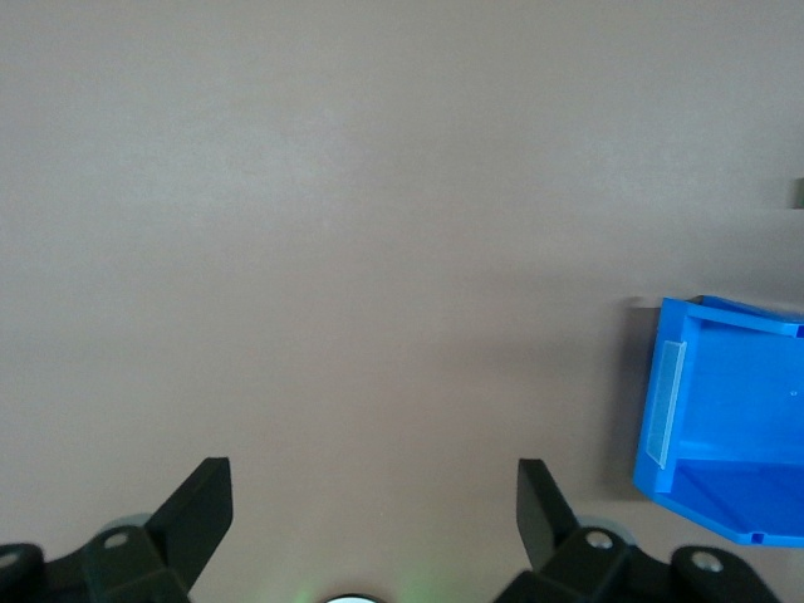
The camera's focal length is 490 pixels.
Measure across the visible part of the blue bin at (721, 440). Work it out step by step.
True size ~ 26.4 cm
Edges: (719, 298), (719, 533)
Size in the image = 533 - 298 = 235 px
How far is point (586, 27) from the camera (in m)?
0.547
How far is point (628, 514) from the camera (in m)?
0.661
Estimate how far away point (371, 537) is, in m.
0.674
